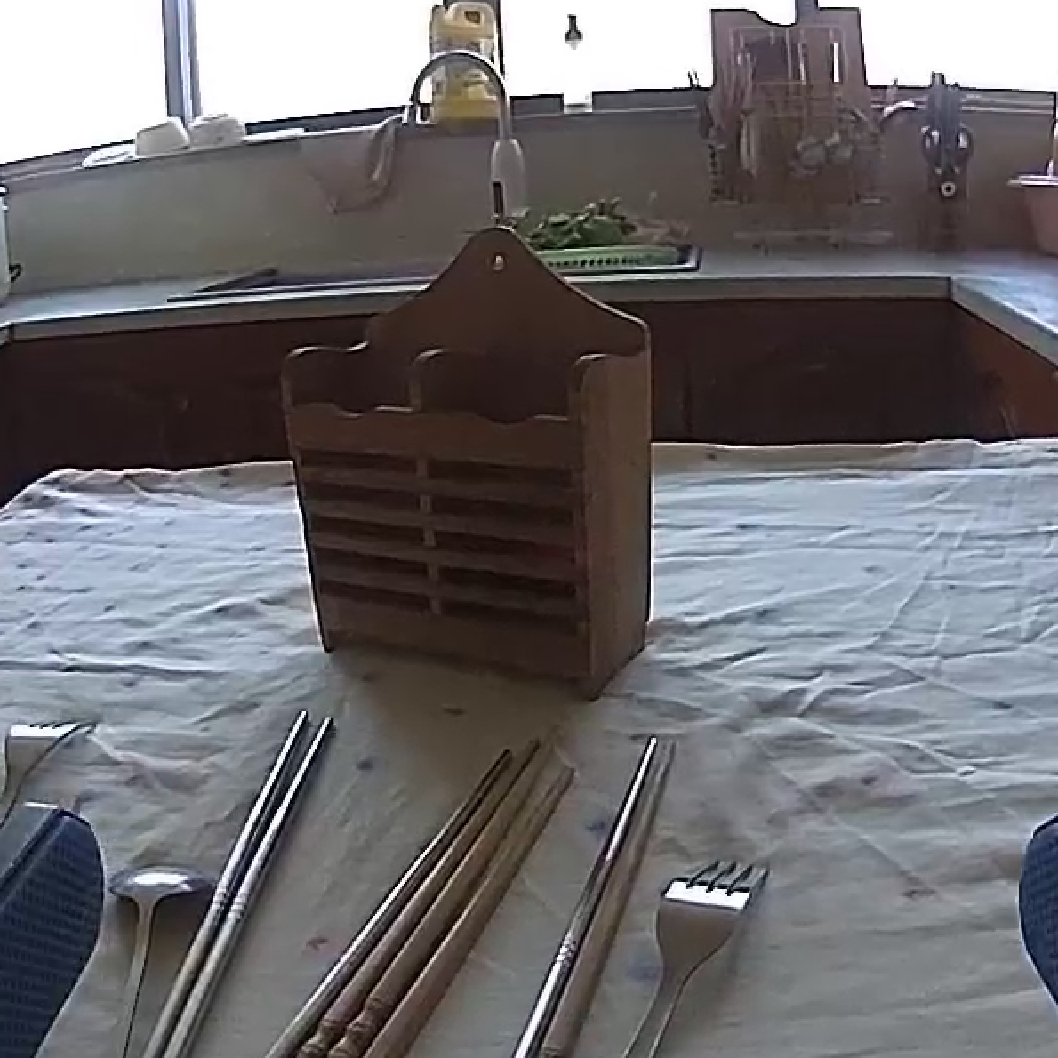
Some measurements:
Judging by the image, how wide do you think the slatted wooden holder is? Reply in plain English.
The width of the slatted wooden holder is 15.6 cm.
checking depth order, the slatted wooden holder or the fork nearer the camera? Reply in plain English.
Of the slatted wooden holder and the fork, the one in front from the camera's view is the fork.
